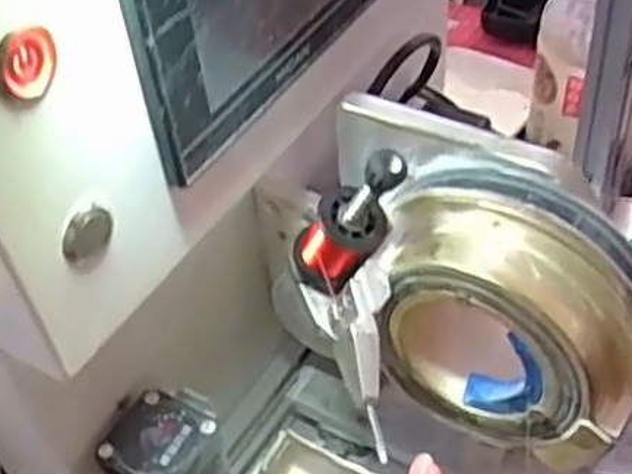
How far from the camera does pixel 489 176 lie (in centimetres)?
33.4

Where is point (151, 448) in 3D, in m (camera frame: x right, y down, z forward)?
(-0.070, 0.090, 0.375)

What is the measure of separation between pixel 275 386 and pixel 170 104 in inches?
9.81

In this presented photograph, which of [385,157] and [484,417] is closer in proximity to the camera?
[385,157]

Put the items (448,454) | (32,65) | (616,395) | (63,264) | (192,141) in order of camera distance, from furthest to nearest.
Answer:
(448,454), (616,395), (192,141), (63,264), (32,65)

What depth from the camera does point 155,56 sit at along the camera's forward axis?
27.4cm

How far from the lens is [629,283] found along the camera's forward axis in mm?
313

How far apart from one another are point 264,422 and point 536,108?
10.76 inches

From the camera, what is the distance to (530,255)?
320mm

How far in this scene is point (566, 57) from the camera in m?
0.56

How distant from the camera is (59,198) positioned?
26.8 centimetres

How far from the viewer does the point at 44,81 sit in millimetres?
241

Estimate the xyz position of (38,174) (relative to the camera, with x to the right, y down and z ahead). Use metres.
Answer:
(-0.078, -0.017, 0.257)

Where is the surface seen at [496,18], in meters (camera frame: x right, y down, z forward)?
(0.137, -0.165, 0.705)

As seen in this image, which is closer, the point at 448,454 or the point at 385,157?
the point at 385,157

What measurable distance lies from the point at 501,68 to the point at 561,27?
14.2cm

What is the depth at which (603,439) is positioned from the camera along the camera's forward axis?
1.082 ft

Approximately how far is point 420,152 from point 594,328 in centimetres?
9.4

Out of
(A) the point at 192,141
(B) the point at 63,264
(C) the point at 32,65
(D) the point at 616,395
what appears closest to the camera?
(C) the point at 32,65

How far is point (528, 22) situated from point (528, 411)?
430mm

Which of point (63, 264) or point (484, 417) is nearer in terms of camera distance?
point (63, 264)

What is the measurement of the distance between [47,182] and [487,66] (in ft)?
1.63

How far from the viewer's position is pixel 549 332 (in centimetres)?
31.2
